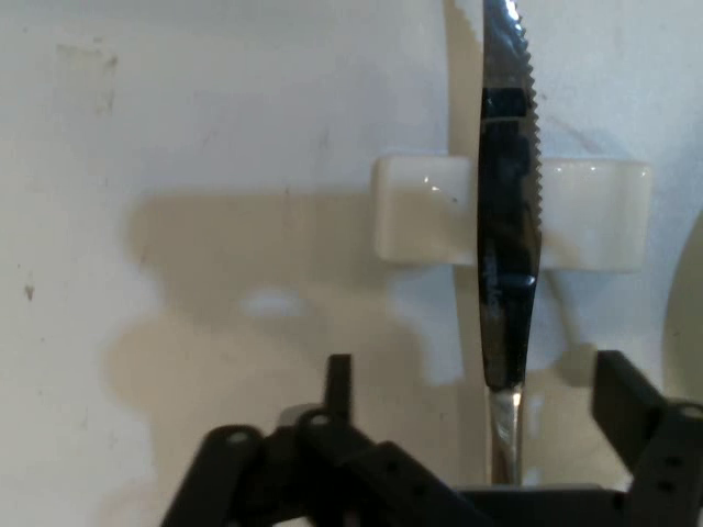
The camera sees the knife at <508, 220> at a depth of 185 mm.
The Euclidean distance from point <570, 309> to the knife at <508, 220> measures 41 mm.
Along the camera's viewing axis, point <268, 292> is 213 mm out.
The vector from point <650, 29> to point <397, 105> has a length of 76 mm.
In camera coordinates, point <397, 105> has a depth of 203 mm.
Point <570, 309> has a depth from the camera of 205 mm.
